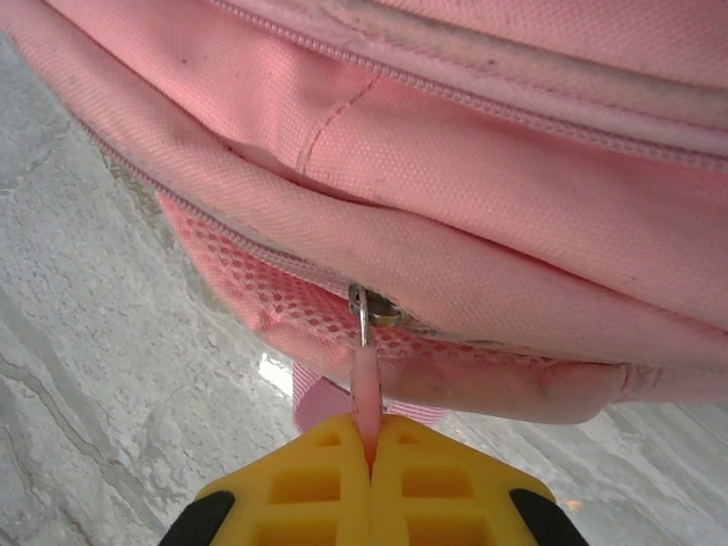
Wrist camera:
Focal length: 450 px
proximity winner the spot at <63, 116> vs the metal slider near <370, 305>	the metal slider near <370, 305>
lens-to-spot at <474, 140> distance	0.072 m
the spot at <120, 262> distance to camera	0.201 m
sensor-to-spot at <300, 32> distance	0.075 m
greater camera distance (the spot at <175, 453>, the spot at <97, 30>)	the spot at <175, 453>
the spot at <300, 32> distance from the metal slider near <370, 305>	0.052 m
